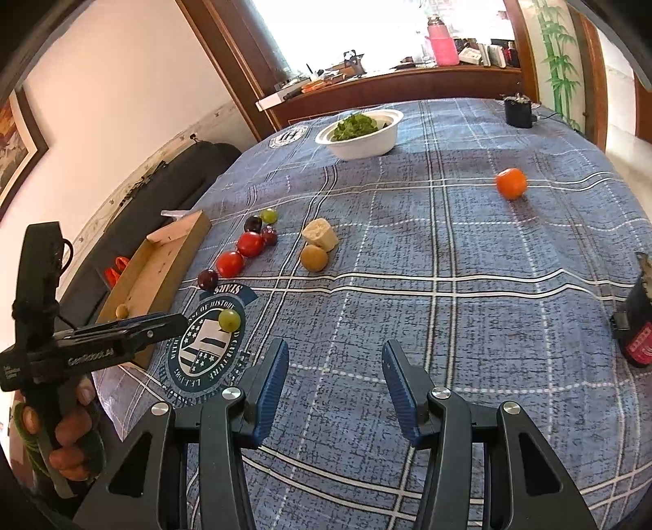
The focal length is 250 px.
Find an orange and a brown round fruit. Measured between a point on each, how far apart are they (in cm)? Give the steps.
Orange: at (510, 183), depth ≈ 19.4 cm
Brown round fruit: at (313, 258), depth ≈ 23.6 cm
Gap across the image ≈ 21.3 cm
Depth gap = 23.6 − 19.4 = 4.2 cm
Distance = √(gap across the image² + depth gap²) = √(21.3² + 4.2²) = 21.7 cm
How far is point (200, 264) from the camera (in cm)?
35.8
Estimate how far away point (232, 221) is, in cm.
40.9
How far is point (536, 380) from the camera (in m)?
0.110
